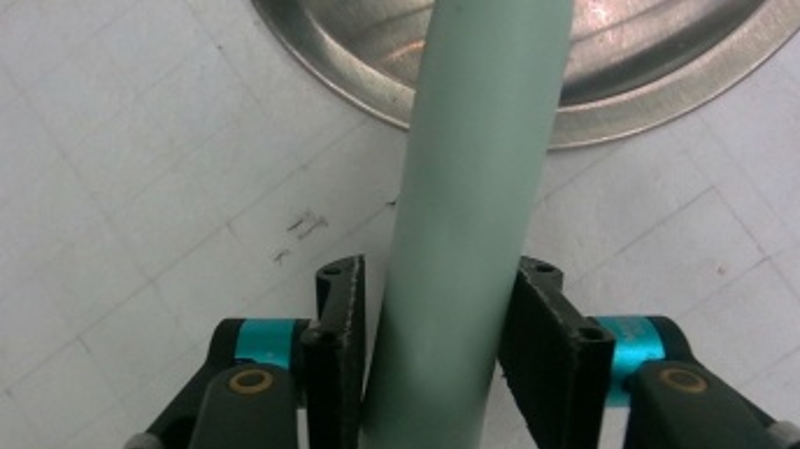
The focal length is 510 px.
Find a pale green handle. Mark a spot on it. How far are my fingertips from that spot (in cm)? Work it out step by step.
Where the fingertips would meet: at (420, 308), depth ≈ 11.2 cm
Pale green handle: at (496, 40), depth ≈ 6.9 cm
Forward = object depth - fingertip depth = 6.9 - 11.2 = -4.3 cm
Right of the fingertips ≈ 0.7 cm
Down from the fingertips ≈ -3.9 cm
Distance = sqrt(forward^2 + right^2 + down^2) = sqrt((-4.3)^2 + 0.7^2 + (-3.9)^2) = 5.8 cm
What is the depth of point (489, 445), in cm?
11.4
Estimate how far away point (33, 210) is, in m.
0.124
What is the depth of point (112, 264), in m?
0.121
